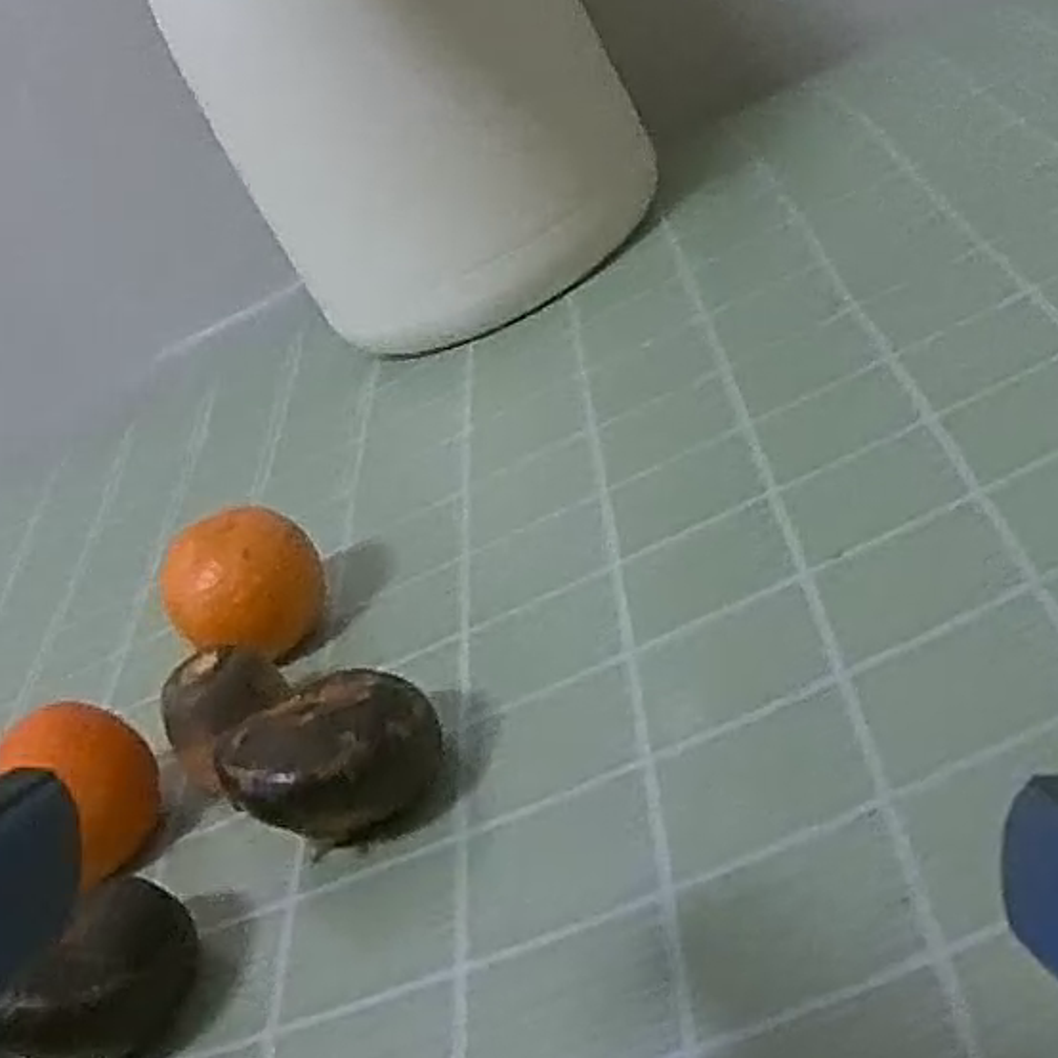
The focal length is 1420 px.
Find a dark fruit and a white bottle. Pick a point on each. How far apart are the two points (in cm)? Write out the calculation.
Dark fruit: at (342, 759), depth: about 24.3 cm
White bottle: at (384, 44), depth: about 40.4 cm
Difference across the image: about 17.4 cm
Depth difference = 40.4 - 24.3 = 16.1 cm
Straight-line distance = sqrt(difference across the image^2 + depth difference^2) = sqrt(17.4^2 + 16.1^2) = 23.7 cm
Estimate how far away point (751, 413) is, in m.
0.324
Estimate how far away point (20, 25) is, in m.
0.523
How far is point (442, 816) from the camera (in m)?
0.252
